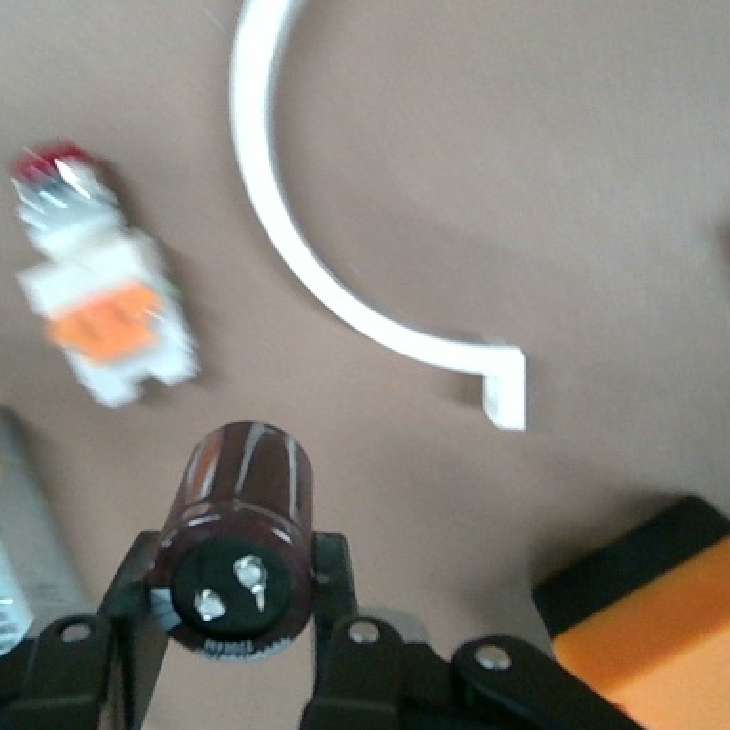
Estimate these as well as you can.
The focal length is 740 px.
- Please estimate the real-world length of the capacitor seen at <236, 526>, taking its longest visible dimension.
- 50 millimeters
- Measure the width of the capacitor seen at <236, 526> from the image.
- 28 millimeters
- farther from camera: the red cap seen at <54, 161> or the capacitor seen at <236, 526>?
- The red cap
